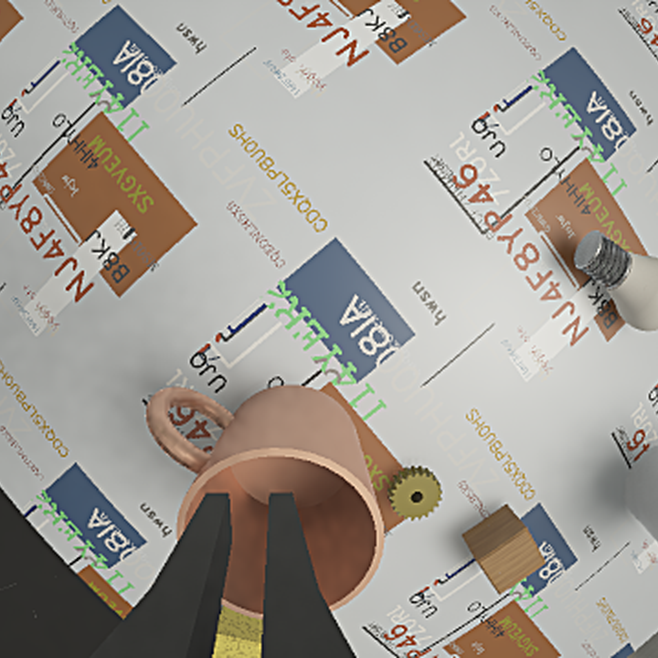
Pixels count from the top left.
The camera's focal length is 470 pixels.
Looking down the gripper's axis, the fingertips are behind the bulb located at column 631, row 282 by ten centimetres.
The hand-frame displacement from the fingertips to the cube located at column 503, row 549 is fourteen centimetres to the right, nine centimetres down and eleven centimetres forward.
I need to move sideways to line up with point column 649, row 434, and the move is twenty-seven centimetres to the right.
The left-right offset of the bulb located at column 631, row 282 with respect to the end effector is twenty centimetres to the right.
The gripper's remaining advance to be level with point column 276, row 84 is fifteen centimetres.
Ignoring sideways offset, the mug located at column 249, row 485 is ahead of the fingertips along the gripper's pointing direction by fifteen centimetres.
